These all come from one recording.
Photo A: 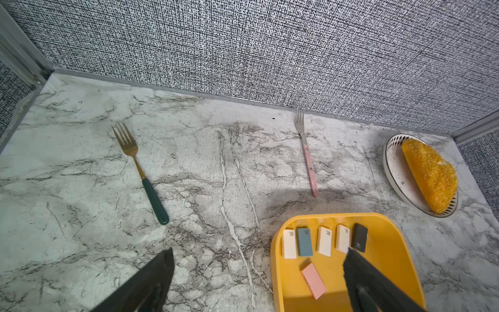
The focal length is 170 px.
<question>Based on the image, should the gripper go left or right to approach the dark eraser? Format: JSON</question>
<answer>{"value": "right"}</answer>
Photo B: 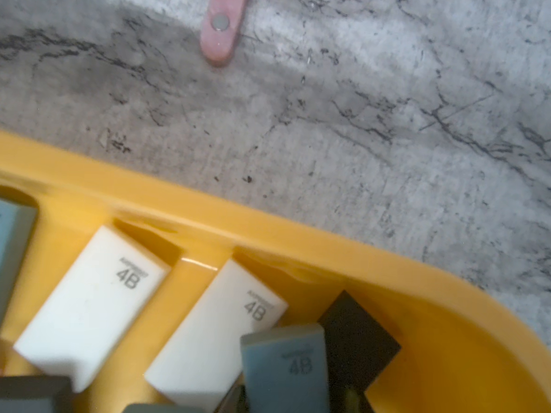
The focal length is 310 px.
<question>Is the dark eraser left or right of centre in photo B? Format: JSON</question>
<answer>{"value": "left"}</answer>
